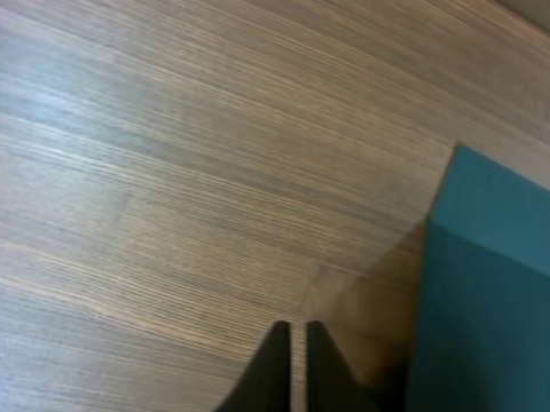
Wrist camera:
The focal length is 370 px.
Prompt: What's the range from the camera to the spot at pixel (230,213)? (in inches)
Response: about 12.1 in

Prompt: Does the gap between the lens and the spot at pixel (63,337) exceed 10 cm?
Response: yes

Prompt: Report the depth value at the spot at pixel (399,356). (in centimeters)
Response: about 33.8 cm

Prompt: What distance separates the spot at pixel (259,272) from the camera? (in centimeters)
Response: about 31.4 cm

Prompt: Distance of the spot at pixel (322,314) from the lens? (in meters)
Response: about 0.325 m

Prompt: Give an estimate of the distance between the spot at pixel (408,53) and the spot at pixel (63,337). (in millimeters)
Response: about 367 mm

